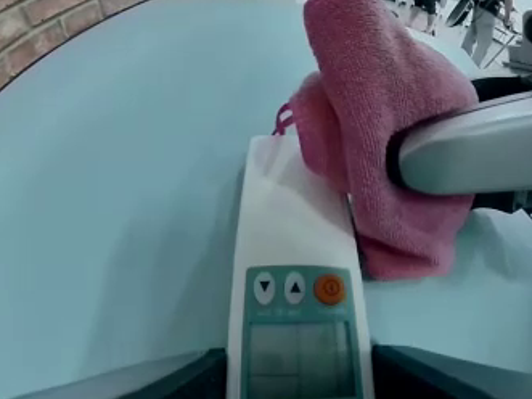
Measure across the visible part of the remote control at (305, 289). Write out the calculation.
Physical size ~ 5.7 cm
Edges: (231, 291), (362, 289)
Apparent size = sqrt((362 - 231)**2 + (291 - 289)**2) = 131 px
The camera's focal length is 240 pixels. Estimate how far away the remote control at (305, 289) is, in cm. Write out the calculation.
Distance from the camera = focal length * physical size / apparent size = 240 * 5.7 / 131 = 10.4 cm
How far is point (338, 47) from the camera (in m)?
0.090
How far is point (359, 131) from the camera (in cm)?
10.0
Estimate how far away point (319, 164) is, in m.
0.113
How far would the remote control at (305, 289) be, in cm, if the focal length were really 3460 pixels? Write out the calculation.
Distance from the camera = focal length * physical size / apparent size = 3460 * 5.7 / 131 = 150.5 cm
